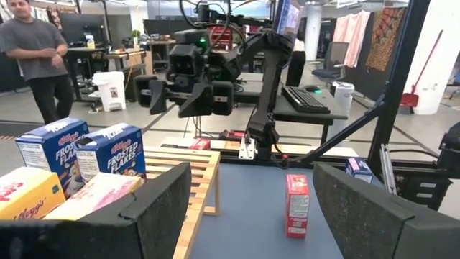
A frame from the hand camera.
After a vertical flip (top swapped with bottom), which half of the image would the blue cereal box seen at (x=109, y=147) be in, left or right?
=> Left.
Compared with panning right, does panning the camera left carry less or more chance of the yellow box seen at (x=31, y=189) blocking the middle of the view?
=> More.
If this photo were flipped left to right, which half would the blue cereal box seen at (x=109, y=147) appear in, right or left?
=> Right.
